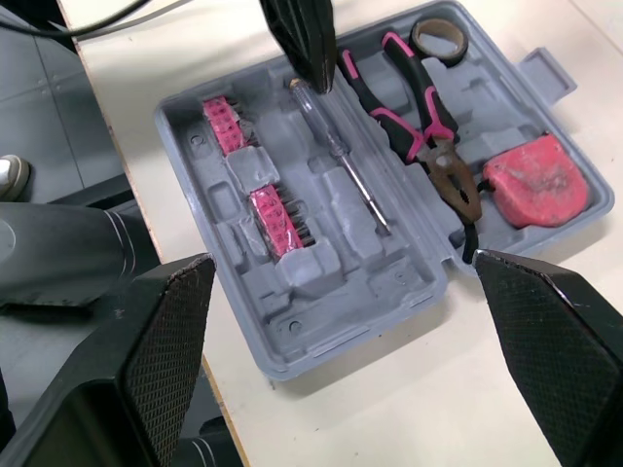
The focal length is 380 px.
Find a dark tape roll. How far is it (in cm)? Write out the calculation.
Pixel: (433, 26)
Edge pixels: (411, 31), (466, 49)
Size in the image = sqrt((466 - 411)^2 + (49 - 31)^2) = 58 px
Actual size ≈ 4.4 cm
Depth = focal length * actual size / size in the image = 380 * 4.4 / 58 = 28.8 cm
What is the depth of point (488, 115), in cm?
27.2
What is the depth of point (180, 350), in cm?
7.6
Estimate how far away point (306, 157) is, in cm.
25.6
